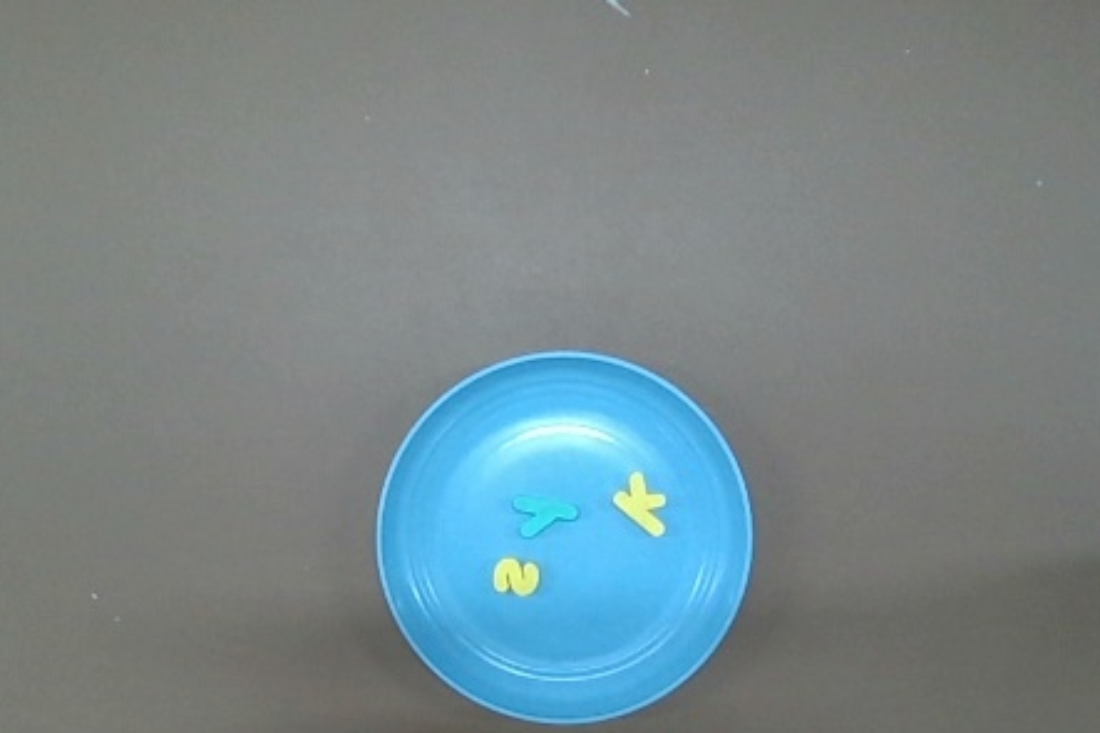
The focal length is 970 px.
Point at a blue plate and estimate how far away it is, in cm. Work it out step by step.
Pixel: (562, 510)
Opposite edges: (378, 537), (751, 537)
Apparent size = 751 - 378 = 373 px
Real size ≈ 19.6 cm
Distance from the camera = focal length * real size / apparent size = 970 * 19.6 / 373 = 51.0 cm
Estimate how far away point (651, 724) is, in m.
0.541
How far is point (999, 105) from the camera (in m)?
0.505
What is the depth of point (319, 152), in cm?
51.6
